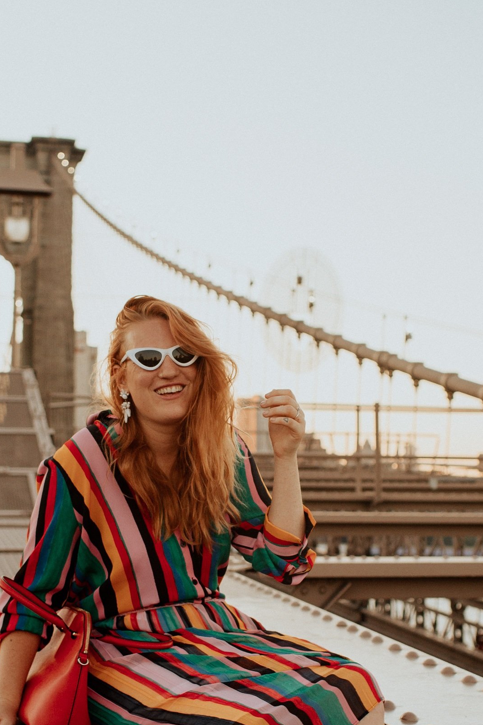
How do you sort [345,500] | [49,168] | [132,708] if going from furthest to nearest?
[49,168] → [345,500] → [132,708]

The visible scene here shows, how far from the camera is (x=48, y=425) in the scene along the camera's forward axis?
12.2 m

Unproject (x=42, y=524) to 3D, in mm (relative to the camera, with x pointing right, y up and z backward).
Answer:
(-344, -280, -1877)

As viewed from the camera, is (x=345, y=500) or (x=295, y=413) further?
(x=345, y=500)

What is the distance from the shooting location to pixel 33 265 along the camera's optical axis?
3855cm

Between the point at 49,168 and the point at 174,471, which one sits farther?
the point at 49,168

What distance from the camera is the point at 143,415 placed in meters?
2.04

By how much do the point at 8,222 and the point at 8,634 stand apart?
8536mm

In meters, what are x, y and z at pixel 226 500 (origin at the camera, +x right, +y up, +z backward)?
(-0.03, -0.26, -2.03)

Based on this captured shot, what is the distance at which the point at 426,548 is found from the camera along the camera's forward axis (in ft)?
68.6

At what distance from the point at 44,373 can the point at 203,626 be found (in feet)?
118

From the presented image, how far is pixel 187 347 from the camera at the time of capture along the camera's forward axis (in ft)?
6.71

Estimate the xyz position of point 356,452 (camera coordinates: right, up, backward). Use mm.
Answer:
(1205, -949, -11323)

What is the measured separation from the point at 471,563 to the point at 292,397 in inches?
127

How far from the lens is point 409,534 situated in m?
8.75

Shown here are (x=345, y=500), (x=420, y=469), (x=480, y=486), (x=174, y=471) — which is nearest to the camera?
(x=174, y=471)

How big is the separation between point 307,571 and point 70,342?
3900 centimetres

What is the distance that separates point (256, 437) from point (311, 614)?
10.1 metres

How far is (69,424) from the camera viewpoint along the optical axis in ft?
56.8

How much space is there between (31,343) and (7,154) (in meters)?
6.67

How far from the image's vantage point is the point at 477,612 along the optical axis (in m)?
53.6

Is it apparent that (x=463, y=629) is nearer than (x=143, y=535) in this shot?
No

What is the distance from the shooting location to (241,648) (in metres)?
1.84
